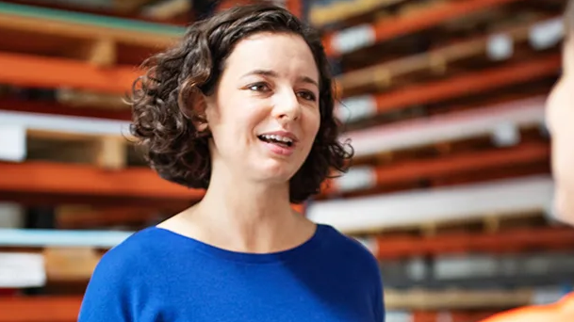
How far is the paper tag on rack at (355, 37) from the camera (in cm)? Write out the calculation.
Edge pixels: (327, 48), (375, 31)
Actual size ≈ 32.2 cm
Apparent size = √((375 − 327)² + (48 − 31)²) = 51 px
Focal length ≈ 1060 px
Distance from the camera = focal length × actual size / apparent size = 1060 × 32.2 / 51 = 669.3 cm
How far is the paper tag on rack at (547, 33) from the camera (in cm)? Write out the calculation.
Edge pixels: (528, 33), (563, 33)
Actual size ≈ 17.9 cm
Apparent size = 563 − 528 = 35 px
Distance from the camera = focal length × actual size / apparent size = 1060 × 17.9 / 35 = 542.1 cm
